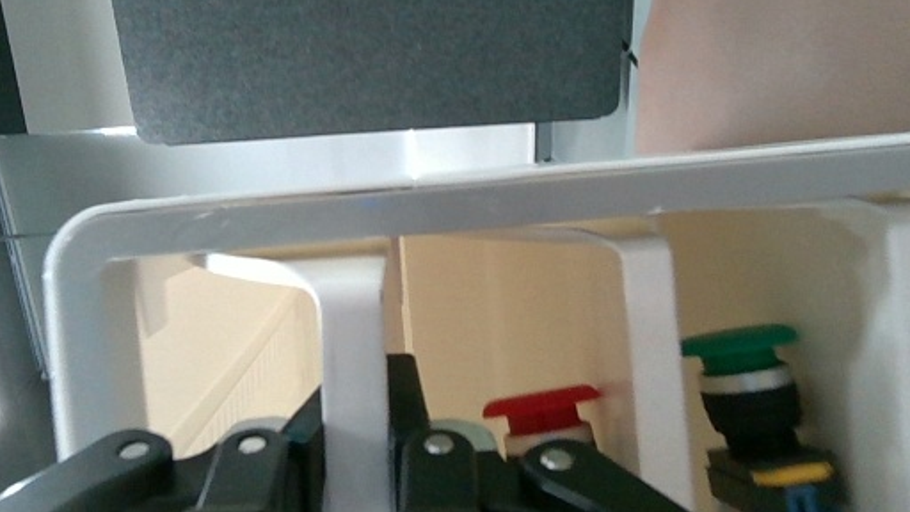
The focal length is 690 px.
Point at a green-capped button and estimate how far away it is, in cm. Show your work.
Position in the image: (745, 349)
Opposite edges: (700, 357), (793, 341)
Size in the image = sqrt((793 - 700)**2 + (357 - 341)**2) = 94 px
Real size ~ 2.9 cm
Distance = focal length * real size / size in the image = 690 * 2.9 / 94 = 21.3 cm
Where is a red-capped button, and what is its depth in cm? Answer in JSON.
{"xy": [537, 411], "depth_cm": 21.7}
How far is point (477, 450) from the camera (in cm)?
12.6
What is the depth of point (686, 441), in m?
0.164
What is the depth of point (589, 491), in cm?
10.4
